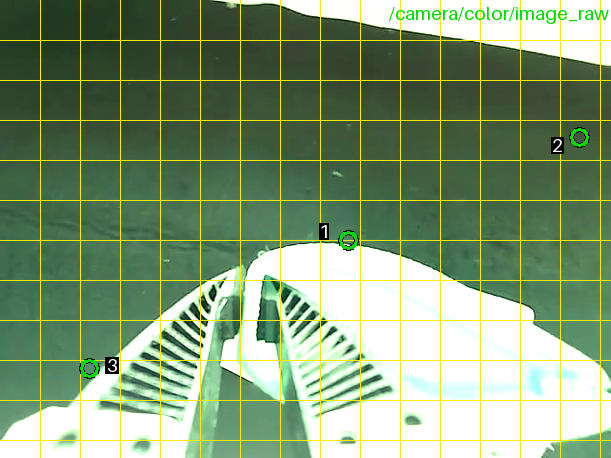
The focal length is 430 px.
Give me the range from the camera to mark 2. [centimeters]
Mark 2 appears at a camera distance of 32.0 cm.

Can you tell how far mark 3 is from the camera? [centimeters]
From the viewpoint of this photo, mark 3 is 31.9 cm away.

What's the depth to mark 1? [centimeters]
Mark 1 lies at roughly 32.2 cm from the camera.

